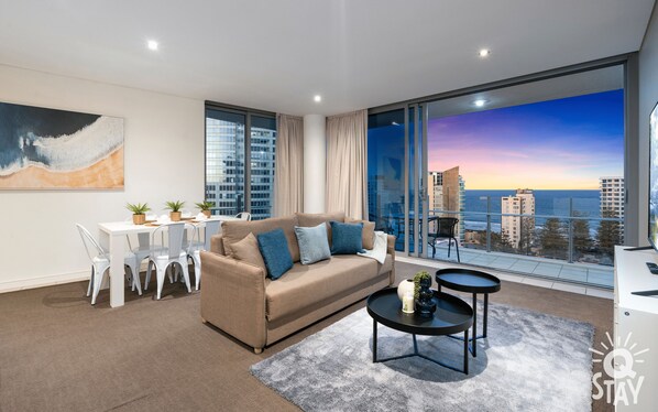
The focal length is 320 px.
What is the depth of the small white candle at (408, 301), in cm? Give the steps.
Edges: (408, 291), (408, 313)
Actual span ~ 14.8 cm
Span in pixels = 313 - 291 = 22 px
Depth = focal length * actual span / span in pixels = 320 * 14.8 / 22 = 215.3 cm
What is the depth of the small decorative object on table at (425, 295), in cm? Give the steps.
Edges: (424, 272), (426, 318)
Actual span ~ 30.8 cm
Span in pixels = sqrt((426 - 424)**2 + (318 - 272)**2) = 46 px
Depth = focal length * actual span / span in pixels = 320 * 30.8 / 46 = 214.3 cm
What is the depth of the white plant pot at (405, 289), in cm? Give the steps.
Edges: (402, 280), (402, 299)
Actual span ~ 13.1 cm
Span in pixels = 299 - 280 = 19 px
Depth = focal length * actual span / span in pixels = 320 * 13.1 / 19 = 220.6 cm
